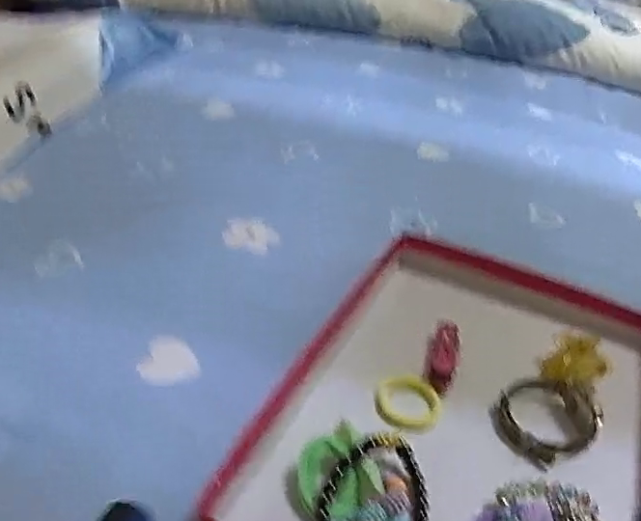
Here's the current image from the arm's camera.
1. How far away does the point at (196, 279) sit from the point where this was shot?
Approx. 43.1 cm.
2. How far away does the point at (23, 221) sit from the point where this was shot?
Approx. 47.8 cm.
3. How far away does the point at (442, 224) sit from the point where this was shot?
Approx. 52.4 cm.
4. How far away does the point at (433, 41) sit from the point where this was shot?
Approx. 97.1 cm.
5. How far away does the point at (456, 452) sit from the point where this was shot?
Approx. 31.9 cm.
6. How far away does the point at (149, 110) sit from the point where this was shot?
Approx. 66.9 cm.
